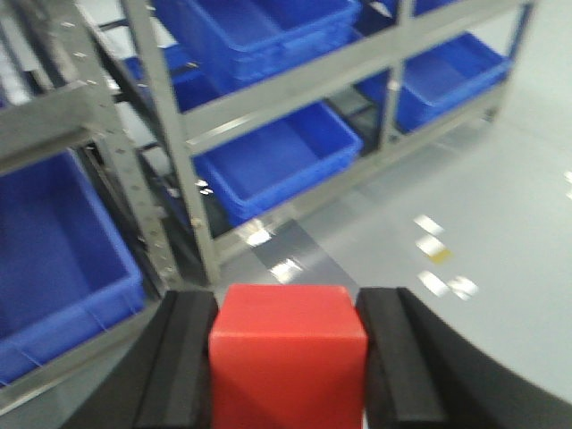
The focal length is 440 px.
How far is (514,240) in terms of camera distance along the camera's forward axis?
127.9 centimetres

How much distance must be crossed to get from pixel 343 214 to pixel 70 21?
0.963 m

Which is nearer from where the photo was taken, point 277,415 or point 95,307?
point 277,415

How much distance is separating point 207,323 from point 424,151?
5.169ft

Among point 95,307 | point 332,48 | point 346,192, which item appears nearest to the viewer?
point 95,307

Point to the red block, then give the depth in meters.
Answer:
(288, 358), 0.099 meters

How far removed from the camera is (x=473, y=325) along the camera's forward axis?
1.109m

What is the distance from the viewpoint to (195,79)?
4.613ft

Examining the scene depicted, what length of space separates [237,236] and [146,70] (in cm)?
53.7

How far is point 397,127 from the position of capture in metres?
1.438

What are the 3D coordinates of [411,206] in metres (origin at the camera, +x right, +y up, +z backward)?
(0.398, -0.023, -1.403)

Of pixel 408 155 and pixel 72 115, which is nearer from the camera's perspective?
pixel 72 115

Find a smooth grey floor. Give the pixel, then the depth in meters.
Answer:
[501, 349], 1.062 meters

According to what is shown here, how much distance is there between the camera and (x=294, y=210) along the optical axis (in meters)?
1.264

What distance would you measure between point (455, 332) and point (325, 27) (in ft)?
3.081

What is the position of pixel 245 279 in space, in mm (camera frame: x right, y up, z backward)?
(-114, -227, -1262)

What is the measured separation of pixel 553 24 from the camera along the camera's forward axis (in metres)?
2.165

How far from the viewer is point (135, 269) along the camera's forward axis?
86.8 cm

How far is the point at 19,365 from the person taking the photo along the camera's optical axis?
83.1 cm
